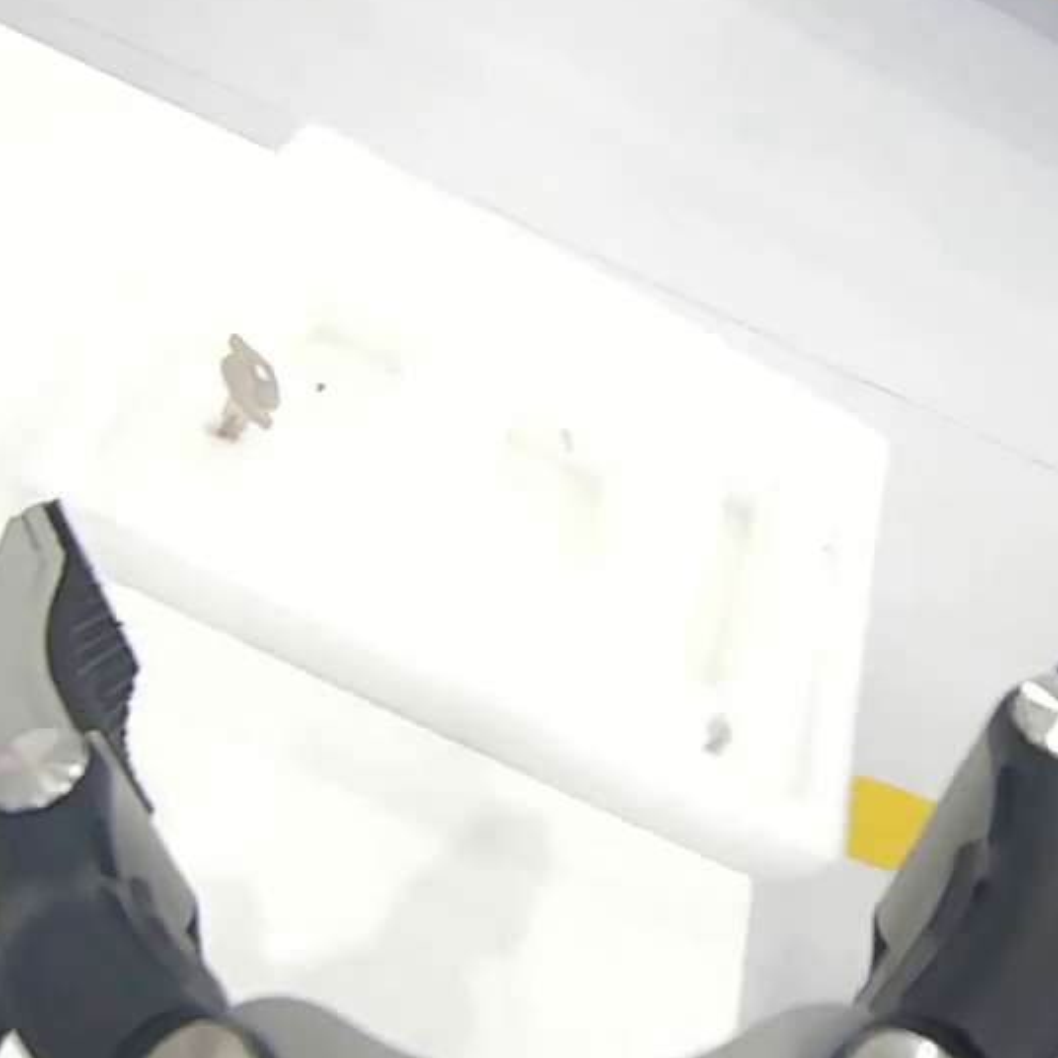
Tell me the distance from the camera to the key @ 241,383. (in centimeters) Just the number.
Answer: 31.6
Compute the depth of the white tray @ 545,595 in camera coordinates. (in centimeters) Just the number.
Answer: 34.3
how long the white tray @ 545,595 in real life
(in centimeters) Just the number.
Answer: 30.1
